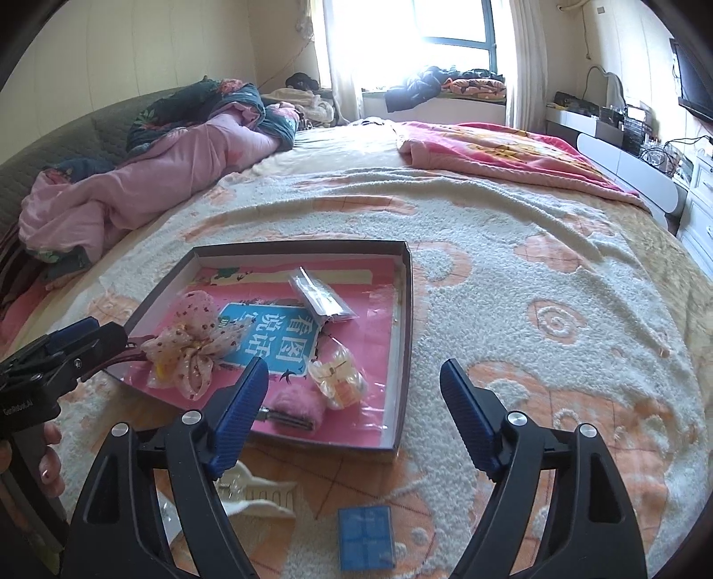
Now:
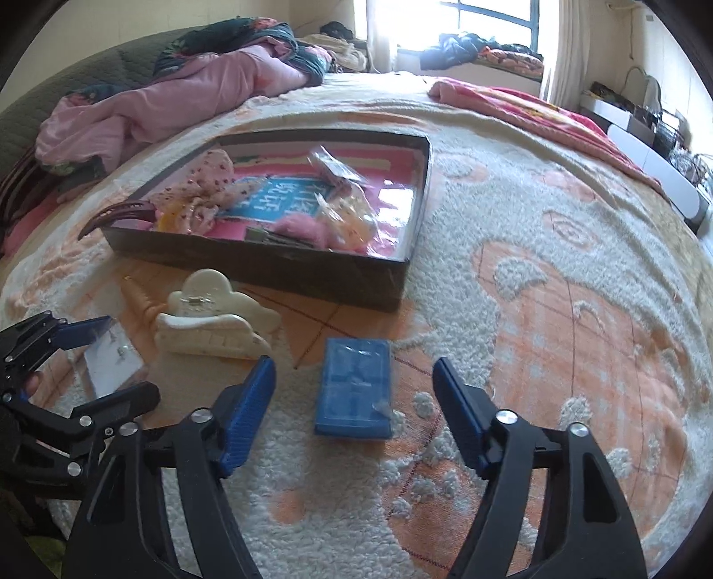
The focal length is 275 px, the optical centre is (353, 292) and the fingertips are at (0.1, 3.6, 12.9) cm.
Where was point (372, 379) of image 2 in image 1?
[377, 538]
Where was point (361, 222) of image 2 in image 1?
[351, 389]
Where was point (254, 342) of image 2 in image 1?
[280, 512]
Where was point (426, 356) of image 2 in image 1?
[419, 499]
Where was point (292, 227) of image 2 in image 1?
[290, 408]
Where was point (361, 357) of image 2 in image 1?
[367, 523]
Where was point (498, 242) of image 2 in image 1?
[483, 363]
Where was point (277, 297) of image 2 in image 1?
[288, 458]
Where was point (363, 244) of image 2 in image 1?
[356, 406]
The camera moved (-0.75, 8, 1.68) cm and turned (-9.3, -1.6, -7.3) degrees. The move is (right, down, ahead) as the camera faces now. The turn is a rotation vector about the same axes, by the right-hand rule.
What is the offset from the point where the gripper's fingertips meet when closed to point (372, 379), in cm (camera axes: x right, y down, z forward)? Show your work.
Same point in image 1: (377, 538)
Lens distortion: too large to triangulate
Depth: about 10.6 cm
Right of the camera: about 0.7 cm
Down from the camera: about 3.5 cm
Offset = (right, down, depth) - fingertips = (0.7, 3.5, 10.6) - (0.1, 3.6, 12.9) = (0.6, -0.1, -2.3) cm
Between the fingers? yes
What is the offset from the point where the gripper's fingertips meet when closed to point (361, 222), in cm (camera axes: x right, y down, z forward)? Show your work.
Same point in image 1: (351, 389)
Lens distortion: small
Without the rotation = (351, 389) rotated by (9.3, 1.6, 7.3) degrees = (350, 341)
Parallax in y = 341 - 222 = 119 px
Pixels from centre = 341 - 292 = 49 px
Depth = (focal length * move down - pixels from centre * move ahead) / parallax = (275 * 8 - 49 * 1.68) / 119 = (2200 - 82.32) / 119 = 2117.68 / 119 = 17.8 cm
Right of the camera = (x - centre x) * depth / focal length = (361 - 353) * 17.8 / 275 = 0.5 cm
Down from the camera = (y - centre y) * depth / focal length = (222 - 292) * 17.8 / 275 = -4.5 cm
Offset = (right, down, depth) - fingertips = (0.5, -4.5, 17.8) - (0.1, 3.6, 12.9) = (0.4, -8.1, 4.9) cm
Between the fingers? no
